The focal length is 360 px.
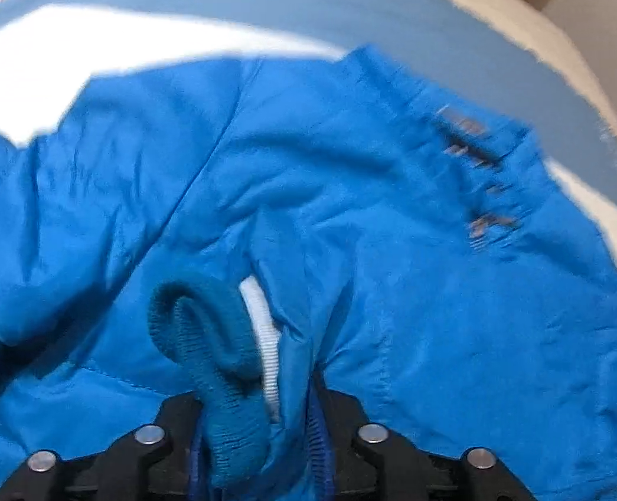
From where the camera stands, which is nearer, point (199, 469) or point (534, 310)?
point (199, 469)

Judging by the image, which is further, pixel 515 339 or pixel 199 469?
pixel 515 339

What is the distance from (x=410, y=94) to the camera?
23.3cm

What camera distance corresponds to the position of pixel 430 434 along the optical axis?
147mm

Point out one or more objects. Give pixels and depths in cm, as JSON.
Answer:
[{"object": "bright blue padded jacket", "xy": [319, 224], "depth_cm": 17.3}]

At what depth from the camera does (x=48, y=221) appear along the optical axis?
0.118 metres

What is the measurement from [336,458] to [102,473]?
50mm

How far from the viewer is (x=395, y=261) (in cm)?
17.9

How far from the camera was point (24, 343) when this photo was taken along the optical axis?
0.100 meters

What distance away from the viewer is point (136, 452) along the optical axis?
62 mm

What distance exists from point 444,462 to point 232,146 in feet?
0.519

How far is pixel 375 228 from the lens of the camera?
0.183 m

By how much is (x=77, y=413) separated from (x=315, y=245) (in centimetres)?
12.3

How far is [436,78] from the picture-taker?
0.927 ft

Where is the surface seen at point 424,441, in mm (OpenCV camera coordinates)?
(56, 86, 145)

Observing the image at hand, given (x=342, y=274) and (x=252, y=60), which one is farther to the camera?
(x=252, y=60)

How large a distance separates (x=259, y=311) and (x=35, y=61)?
0.800ft

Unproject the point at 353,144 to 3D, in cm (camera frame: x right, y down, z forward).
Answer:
(2.6, -5.8, 19.3)
